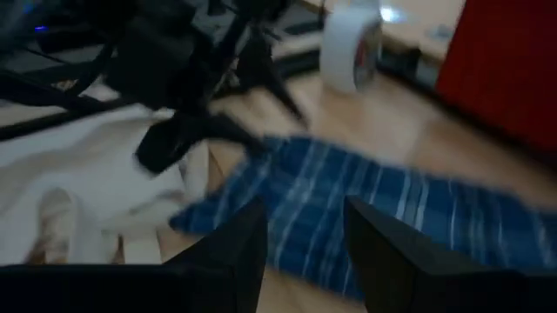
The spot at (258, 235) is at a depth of 0.08 metres.
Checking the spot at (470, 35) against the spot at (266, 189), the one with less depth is the spot at (266, 189).
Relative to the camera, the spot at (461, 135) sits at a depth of 0.42 metres.
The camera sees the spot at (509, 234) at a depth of 0.27 metres.
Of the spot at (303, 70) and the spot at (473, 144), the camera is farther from the spot at (303, 70).
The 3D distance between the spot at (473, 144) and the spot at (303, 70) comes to 0.32 metres.
